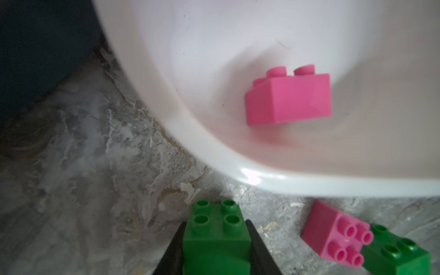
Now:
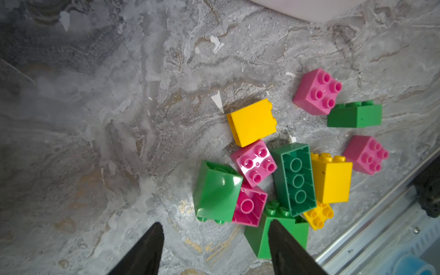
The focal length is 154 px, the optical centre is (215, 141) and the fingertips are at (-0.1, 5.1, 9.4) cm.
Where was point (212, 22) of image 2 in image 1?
[181, 165]
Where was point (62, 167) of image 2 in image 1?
out of view
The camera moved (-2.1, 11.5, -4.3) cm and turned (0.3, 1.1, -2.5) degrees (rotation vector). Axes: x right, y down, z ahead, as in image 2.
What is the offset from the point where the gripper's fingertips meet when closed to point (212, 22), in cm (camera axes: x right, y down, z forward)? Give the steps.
In image 1: (181, 165)
Lens distortion: small
With the camera's turn undone = (181, 165) rotated by (-0.3, -1.1, 2.5) degrees = (177, 164)
Shift in y = 164 - 22 = 142 px
Pixels from centre = 164 - 141 = 23 px
Depth = (focal length · move down - pixels from centre · move ahead) / shift = (154 · 11.5 - 23 · (-4.3)) / 142 = (1771 - (-98.9)) / 142 = 1869.9 / 142 = 13.2 cm
Right of the camera ≈ -0.2 cm
Down from the camera ≈ -9.6 cm
From the fingertips = (right, down, depth) - fingertips = (-0.2, -9.6, 13.2) - (-0.1, 5.1, 9.4) = (-0.1, -14.7, 3.8) cm
Is that point where the fingertips would close? no
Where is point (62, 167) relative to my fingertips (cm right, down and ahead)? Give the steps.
In image 1: out of view, so can't triangulate
Depth by eye ≈ 12.8 cm
Right of the camera ≈ -12.7 cm
Down from the camera ≈ 2.0 cm
From the fingertips = (right, down, depth) - fingertips = (-12.7, 2.0, 12.8) - (-0.1, 5.1, 9.4) = (-12.6, -3.1, 3.4) cm
Is that point where the fingertips would close? no
